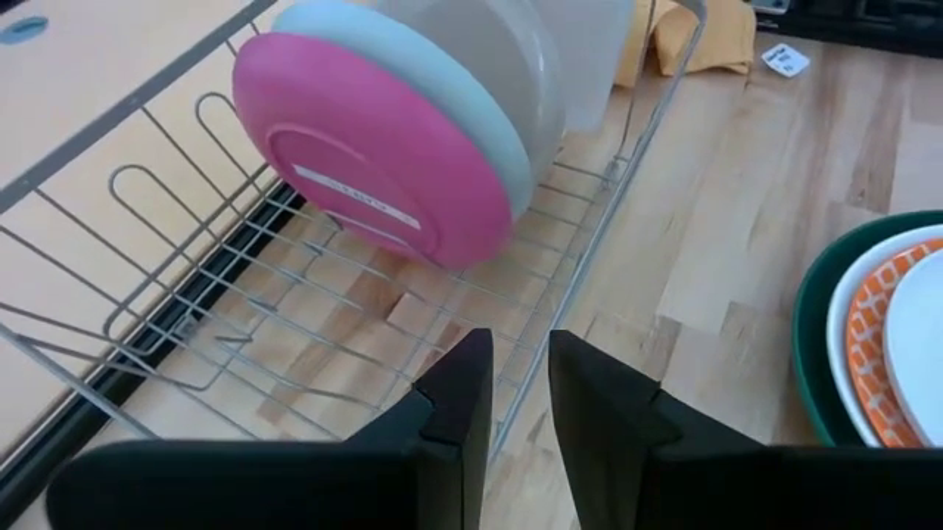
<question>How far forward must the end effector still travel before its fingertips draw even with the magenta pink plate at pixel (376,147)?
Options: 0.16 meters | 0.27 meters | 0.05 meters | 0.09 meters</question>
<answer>0.16 meters</answer>
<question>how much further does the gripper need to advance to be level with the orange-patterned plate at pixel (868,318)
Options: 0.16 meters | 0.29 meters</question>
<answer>0.16 meters</answer>
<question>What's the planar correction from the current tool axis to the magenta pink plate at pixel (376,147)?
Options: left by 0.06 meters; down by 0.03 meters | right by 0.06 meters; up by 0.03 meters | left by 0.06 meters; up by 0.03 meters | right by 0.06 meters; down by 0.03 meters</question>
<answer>left by 0.06 meters; up by 0.03 meters</answer>
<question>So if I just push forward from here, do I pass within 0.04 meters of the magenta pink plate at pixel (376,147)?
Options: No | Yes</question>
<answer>No</answer>
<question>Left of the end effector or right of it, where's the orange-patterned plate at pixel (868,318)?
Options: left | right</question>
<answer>right</answer>
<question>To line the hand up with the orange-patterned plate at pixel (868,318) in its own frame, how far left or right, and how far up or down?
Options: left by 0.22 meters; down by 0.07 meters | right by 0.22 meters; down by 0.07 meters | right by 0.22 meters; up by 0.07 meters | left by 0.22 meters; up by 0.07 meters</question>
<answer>right by 0.22 meters; down by 0.07 meters</answer>
